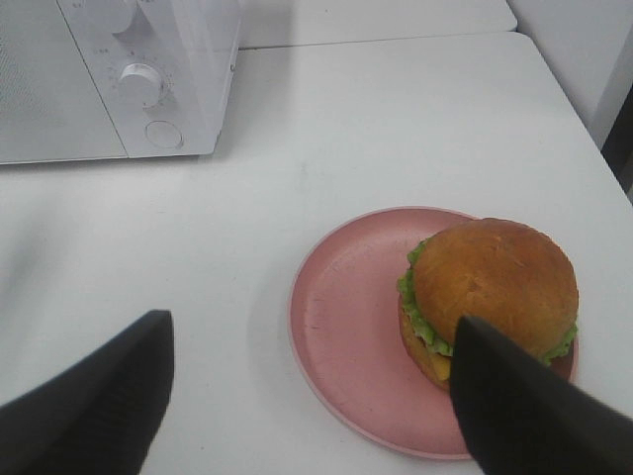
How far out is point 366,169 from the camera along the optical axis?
49.9 centimetres

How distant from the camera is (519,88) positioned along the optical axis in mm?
566

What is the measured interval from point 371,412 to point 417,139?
0.30 metres

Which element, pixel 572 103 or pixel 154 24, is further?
pixel 572 103

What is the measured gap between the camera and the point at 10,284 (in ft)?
1.46

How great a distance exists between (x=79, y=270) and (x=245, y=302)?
16.0 cm

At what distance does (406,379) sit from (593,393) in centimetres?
12.3

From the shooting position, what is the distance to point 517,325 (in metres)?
0.27

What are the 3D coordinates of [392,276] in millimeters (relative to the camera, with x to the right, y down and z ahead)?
(61, 47, 396)

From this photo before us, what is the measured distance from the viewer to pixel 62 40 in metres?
0.43

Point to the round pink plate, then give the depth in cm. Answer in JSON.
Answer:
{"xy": [366, 317], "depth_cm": 37.3}

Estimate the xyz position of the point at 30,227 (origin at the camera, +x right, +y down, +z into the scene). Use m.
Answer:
(-0.279, 0.009, 0.487)

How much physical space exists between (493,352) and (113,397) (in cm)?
7.0

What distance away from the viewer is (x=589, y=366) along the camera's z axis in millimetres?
345

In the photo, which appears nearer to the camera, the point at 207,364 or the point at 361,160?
the point at 207,364

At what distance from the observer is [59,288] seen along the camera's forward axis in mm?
434

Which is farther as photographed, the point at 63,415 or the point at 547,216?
the point at 547,216

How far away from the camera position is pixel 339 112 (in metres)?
0.57
